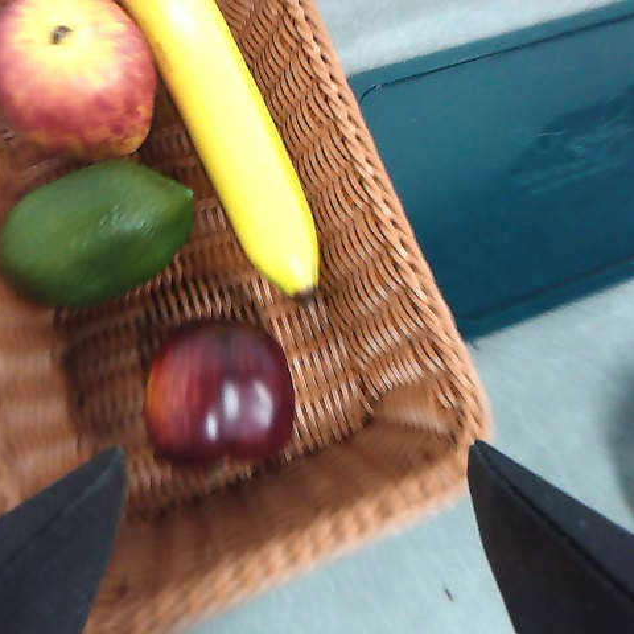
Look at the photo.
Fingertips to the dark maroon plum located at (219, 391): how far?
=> I estimate 11.8 cm.
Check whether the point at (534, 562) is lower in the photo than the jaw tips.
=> Yes.
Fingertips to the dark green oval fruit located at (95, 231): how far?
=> I estimate 16.1 cm.
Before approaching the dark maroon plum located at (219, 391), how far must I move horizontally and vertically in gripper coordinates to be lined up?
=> In the end effector's frame, pointing the fingers straight at the dark maroon plum located at (219, 391) calls for a shift of 3.2 cm left and 3.9 cm down.
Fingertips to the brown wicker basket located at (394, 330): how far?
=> I estimate 15.7 cm.
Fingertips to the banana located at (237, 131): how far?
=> I estimate 18.9 cm.
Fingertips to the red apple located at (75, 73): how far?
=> I estimate 19.8 cm.
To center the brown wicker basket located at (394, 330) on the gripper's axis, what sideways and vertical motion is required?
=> The gripper should go 4.2 cm right and 3.0 cm down.
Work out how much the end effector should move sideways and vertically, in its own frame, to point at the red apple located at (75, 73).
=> To line the gripper up with the red apple located at (75, 73) in its own frame, it should move 9.1 cm left and 7.8 cm up.
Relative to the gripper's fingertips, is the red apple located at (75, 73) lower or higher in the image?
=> The red apple located at (75, 73) is higher in the image.
